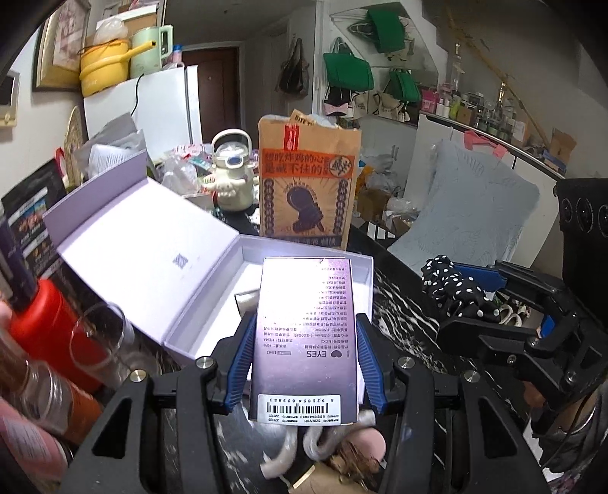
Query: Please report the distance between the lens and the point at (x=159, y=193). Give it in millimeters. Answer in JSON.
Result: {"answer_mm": 340}
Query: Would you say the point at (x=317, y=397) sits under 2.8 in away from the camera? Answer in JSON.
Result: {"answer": false}
